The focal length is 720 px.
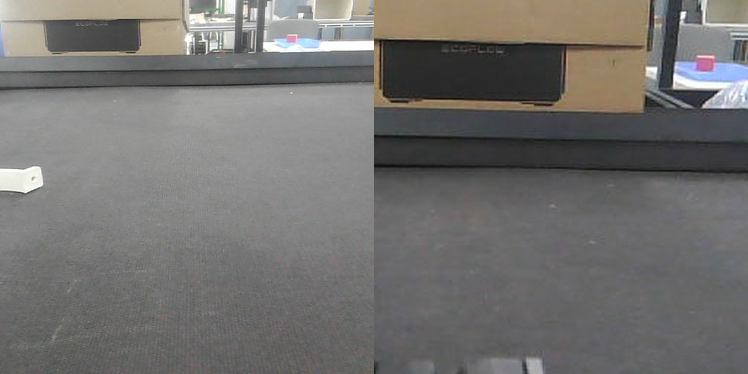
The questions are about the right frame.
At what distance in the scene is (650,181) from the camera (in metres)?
0.95

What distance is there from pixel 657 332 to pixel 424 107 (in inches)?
20.07

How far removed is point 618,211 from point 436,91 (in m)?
0.30

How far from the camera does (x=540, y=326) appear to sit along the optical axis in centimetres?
53.6

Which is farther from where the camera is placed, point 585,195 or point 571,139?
point 571,139

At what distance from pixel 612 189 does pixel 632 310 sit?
1.116ft

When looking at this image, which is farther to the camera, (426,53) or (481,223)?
(426,53)

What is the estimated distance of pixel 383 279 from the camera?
1.947 feet

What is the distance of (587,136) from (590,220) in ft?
0.69

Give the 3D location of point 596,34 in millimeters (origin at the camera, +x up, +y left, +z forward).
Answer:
(197, -44, 964)

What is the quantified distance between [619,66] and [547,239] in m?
0.35

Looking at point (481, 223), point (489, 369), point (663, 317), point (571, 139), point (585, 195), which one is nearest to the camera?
point (489, 369)

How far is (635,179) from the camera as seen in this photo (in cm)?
95.7

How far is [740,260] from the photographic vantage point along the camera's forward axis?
0.70m

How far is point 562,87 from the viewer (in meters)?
0.97

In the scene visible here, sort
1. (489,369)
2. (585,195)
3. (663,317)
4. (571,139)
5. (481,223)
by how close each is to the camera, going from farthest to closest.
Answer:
(571,139)
(585,195)
(481,223)
(663,317)
(489,369)

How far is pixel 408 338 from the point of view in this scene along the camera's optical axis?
0.50 m

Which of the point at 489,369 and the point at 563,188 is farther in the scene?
the point at 563,188

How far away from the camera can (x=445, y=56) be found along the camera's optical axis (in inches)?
36.72

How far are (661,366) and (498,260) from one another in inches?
8.13

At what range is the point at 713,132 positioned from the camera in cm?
99.4

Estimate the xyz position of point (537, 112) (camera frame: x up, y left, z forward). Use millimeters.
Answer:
(97, 30, 945)

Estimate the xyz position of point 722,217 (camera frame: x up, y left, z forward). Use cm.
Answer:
(-3.4, -17.1, 82.6)
